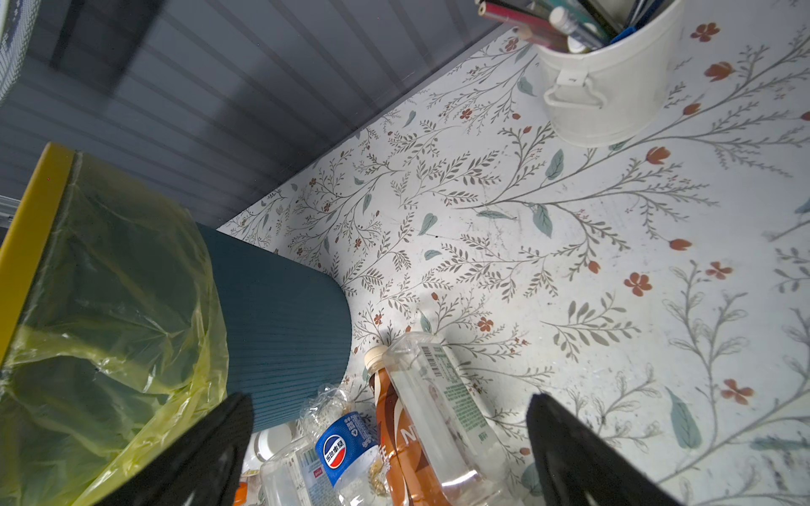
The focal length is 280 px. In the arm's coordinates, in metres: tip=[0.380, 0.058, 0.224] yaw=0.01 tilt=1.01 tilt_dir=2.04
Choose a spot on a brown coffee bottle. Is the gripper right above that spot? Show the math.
Brown coffee bottle: pixel (407, 442)
Where the gripper would land: (523, 385)
Error right in the picture ≈ -0.094 m
Error up in the picture ≈ -0.043 m
Picture right, in the arm's axes = (cos(yaw), sin(yaw)) = (cos(0.01), sin(0.01)) = (1.000, 0.010)
Picture up, in the arm's axes = (-sin(yaw), cos(yaw)) = (-0.010, 1.000)
Move = error right · picture right + error up · picture up = -0.094 · (1.000, 0.010) + (-0.043) · (-0.010, 1.000) = (-0.094, -0.044) m
New position = tip + move = (0.380, 0.058) + (-0.094, -0.044) = (0.286, 0.014) m
Distance to move = √((-0.094)² + (-0.044)²) = 0.104 m
Lined up (within 0.02 m)? 0.104 ≥ 0.02, so no
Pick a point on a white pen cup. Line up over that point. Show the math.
White pen cup: pixel (614, 87)
Where the gripper would land: (523, 385)
Error right in the picture ≈ 0.112 m
Error up in the picture ≈ 0.188 m
Picture right, in the arm's axes = (cos(yaw), sin(yaw)) = (cos(0.01), sin(0.01)) = (1.000, 0.010)
Picture up, in the arm's axes = (-sin(yaw), cos(yaw)) = (-0.010, 1.000)
Move = error right · picture right + error up · picture up = 0.112 · (1.000, 0.010) + 0.188 · (-0.010, 1.000) = (0.110, 0.189) m
New position = tip + move = (0.380, 0.058) + (0.110, 0.189) = (0.490, 0.247) m
Distance to move = √(0.110² + 0.189²) = 0.219 m
Already lined up (within 0.02 m)? 0.219 ≥ 0.02, so no
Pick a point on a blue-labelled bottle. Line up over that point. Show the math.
Blue-labelled bottle: pixel (340, 451)
Where the gripper would land: (523, 385)
Error right in the picture ≈ -0.176 m
Error up in the picture ≈ -0.058 m
Picture right, in the arm's axes = (cos(yaw), sin(yaw)) = (cos(0.01), sin(0.01)) = (1.000, 0.010)
Picture up, in the arm's axes = (-sin(yaw), cos(yaw)) = (-0.010, 1.000)
Move = error right · picture right + error up · picture up = -0.176 · (1.000, 0.010) + (-0.058) · (-0.010, 1.000) = (-0.175, -0.060) m
New position = tip + move = (0.380, 0.058) + (-0.175, -0.060) = (0.205, -0.002) m
Distance to move = √((-0.175)² + (-0.060)²) = 0.185 m
Already lined up (within 0.02 m)? 0.185 ≥ 0.02, so no
